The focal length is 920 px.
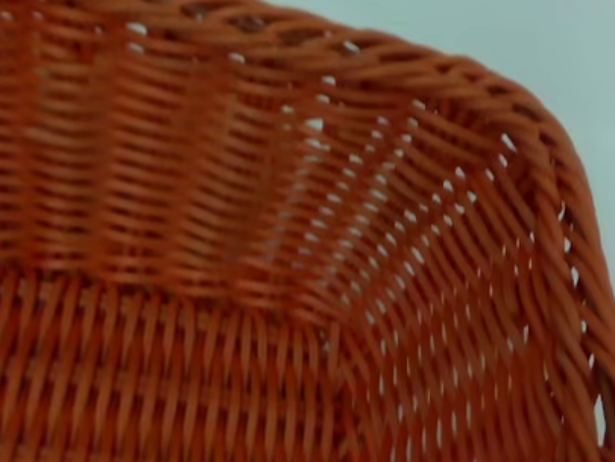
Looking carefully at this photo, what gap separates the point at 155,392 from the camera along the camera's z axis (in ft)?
0.838

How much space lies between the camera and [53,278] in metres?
0.269

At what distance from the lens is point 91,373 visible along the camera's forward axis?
0.832 feet

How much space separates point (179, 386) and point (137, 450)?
0.020 meters

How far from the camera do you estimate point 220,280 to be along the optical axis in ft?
0.894

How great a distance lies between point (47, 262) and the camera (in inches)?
10.43

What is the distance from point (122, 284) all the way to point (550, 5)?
248mm

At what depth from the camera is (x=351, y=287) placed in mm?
274

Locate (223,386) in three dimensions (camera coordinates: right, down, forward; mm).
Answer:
(-23, 44, 263)

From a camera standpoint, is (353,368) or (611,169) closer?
(353,368)

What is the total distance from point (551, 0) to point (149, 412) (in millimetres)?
273

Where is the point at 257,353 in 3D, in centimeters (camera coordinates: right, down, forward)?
(-1.5, 3.6, 27.2)

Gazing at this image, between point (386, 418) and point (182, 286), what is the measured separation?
7.0 centimetres

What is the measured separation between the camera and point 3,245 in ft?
0.860

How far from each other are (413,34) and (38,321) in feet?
0.640

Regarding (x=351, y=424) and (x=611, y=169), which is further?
(x=611, y=169)

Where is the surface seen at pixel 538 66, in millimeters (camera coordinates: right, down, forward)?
(99, -71, 387)

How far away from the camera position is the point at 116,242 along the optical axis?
10.24 inches

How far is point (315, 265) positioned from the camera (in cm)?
27.2

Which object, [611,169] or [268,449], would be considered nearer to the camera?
[268,449]
